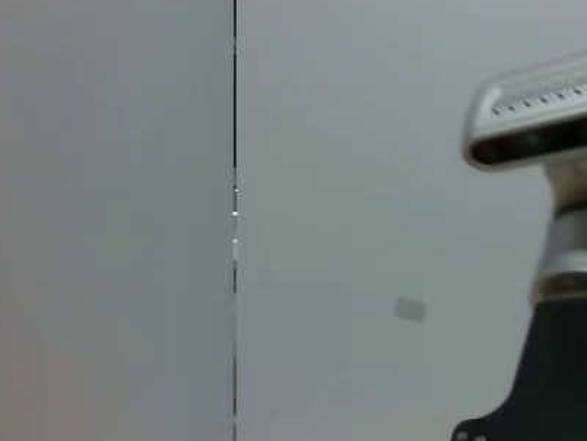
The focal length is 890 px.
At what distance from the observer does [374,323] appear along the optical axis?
3.023 ft

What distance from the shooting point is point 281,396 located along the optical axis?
95.4cm

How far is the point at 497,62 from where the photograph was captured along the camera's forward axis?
0.906m

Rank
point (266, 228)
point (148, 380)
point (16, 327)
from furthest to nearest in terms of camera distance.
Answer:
point (266, 228)
point (148, 380)
point (16, 327)

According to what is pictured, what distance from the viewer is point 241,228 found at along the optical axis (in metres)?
0.996

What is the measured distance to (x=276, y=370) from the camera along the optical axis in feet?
3.147

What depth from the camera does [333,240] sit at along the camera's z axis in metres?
0.950

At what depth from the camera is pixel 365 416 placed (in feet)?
2.997

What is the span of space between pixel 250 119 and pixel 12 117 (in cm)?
34.7

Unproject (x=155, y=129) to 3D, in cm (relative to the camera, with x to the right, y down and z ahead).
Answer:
(-13.7, -9.1, 88.0)

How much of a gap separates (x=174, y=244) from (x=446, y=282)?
27.5cm

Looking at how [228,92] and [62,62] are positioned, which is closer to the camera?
[62,62]

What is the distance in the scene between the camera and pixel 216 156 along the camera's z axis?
981 millimetres

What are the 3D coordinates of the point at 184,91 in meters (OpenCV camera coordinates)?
(-0.114, -0.136, 0.934)

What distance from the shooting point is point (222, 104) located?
0.999 m

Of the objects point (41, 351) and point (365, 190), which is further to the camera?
point (365, 190)

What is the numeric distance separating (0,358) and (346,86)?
1.562 feet

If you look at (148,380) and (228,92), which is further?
(228,92)

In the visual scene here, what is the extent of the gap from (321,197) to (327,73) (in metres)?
0.136

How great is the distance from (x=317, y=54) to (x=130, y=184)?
0.903 feet

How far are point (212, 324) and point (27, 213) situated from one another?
293mm

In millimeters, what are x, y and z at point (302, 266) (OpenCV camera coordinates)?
(10, 50, 960)

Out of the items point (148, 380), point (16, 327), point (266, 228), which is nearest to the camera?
point (16, 327)
